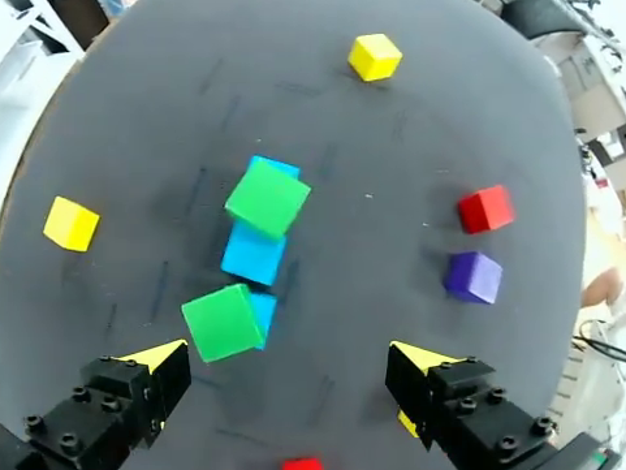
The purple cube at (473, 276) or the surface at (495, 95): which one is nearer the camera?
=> purple cube at (473, 276)
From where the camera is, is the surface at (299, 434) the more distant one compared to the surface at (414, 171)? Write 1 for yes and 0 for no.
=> 0
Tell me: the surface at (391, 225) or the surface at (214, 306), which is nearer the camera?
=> surface at (214, 306)
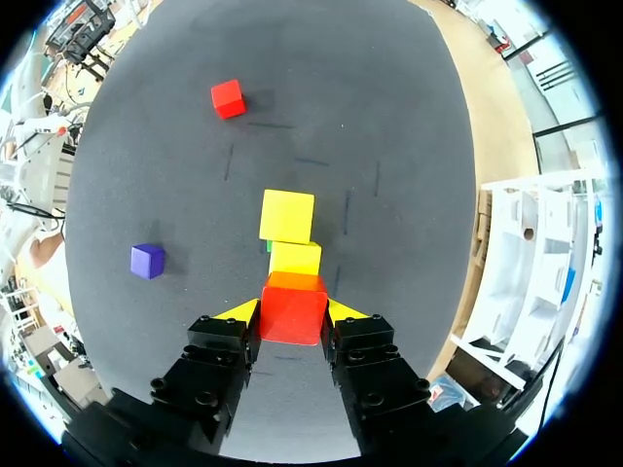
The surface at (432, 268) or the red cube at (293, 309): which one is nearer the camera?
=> red cube at (293, 309)
